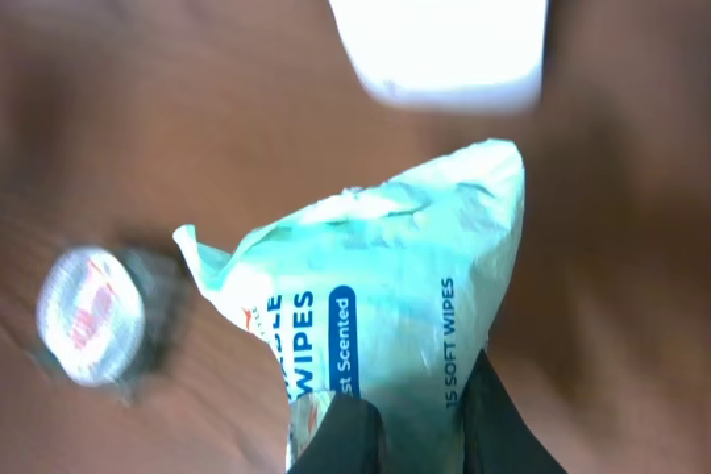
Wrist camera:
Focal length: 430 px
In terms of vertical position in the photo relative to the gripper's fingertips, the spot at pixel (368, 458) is further down.
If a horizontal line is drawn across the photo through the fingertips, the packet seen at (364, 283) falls above it.
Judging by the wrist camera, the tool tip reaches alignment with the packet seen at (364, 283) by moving up.
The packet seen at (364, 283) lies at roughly 3 inches from the camera.
